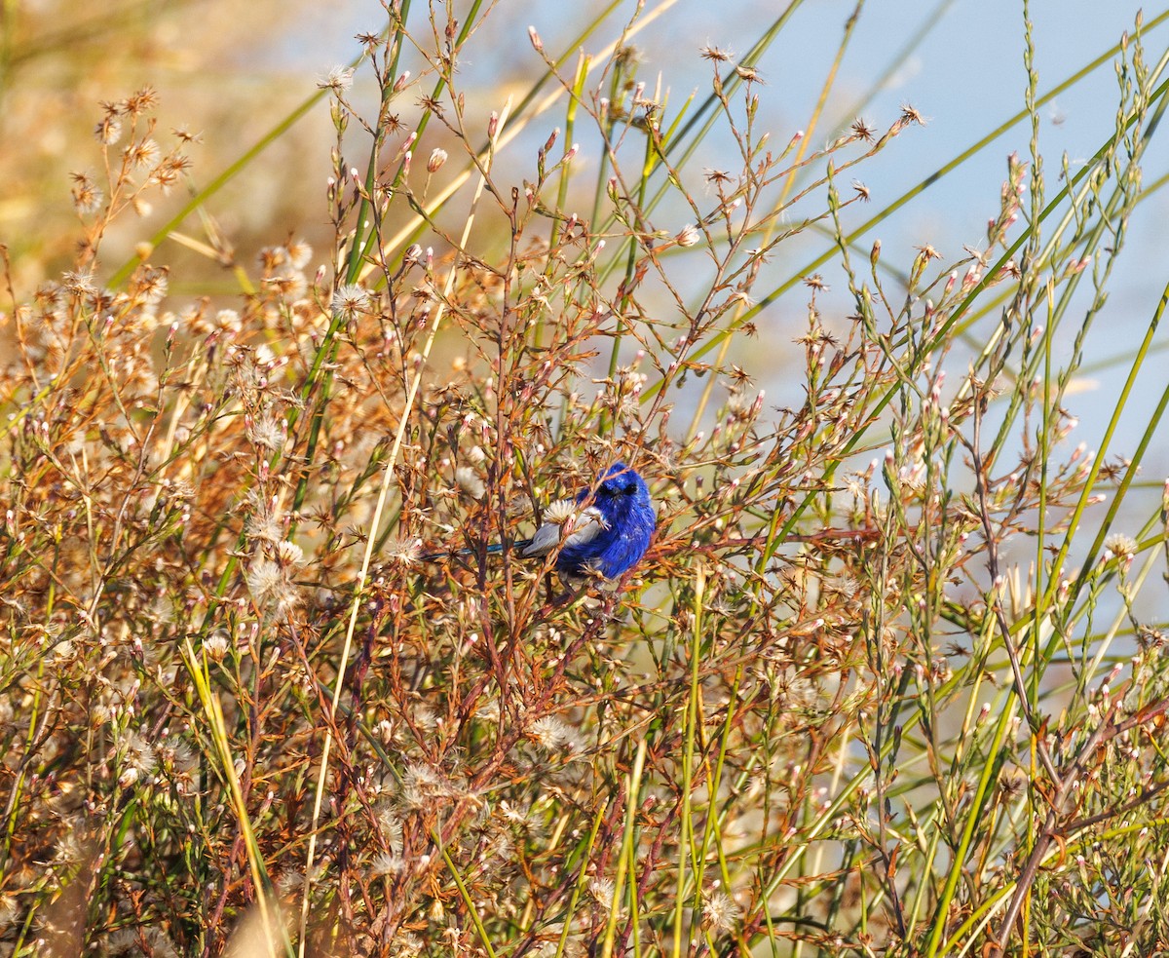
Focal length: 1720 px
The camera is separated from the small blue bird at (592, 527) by 31.4 inches.
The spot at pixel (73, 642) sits 26.8 inches from the camera.
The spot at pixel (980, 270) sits 26.7 inches from the camera.
